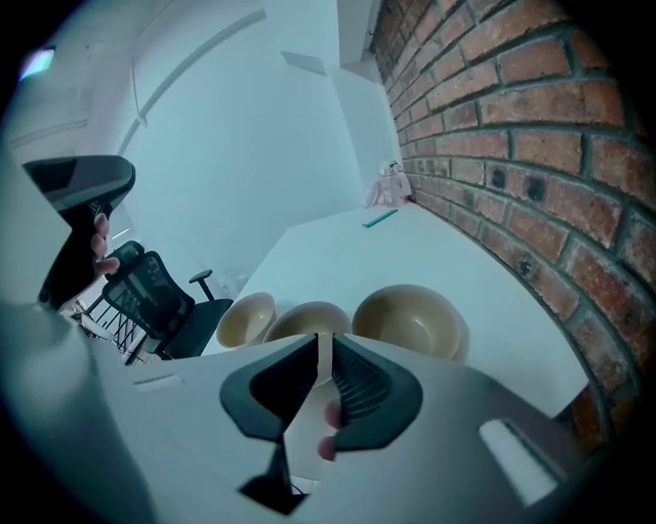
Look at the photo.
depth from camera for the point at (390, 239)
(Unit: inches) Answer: Around 15.4 inches.
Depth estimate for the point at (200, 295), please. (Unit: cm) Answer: Maybe 146.3 centimeters.
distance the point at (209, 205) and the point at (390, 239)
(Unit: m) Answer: About 1.195 meters apart.
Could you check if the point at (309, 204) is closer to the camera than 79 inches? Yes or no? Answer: yes
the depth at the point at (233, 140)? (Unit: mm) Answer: I'd say 698 millimeters.
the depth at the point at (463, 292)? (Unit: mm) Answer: 194 millimeters.
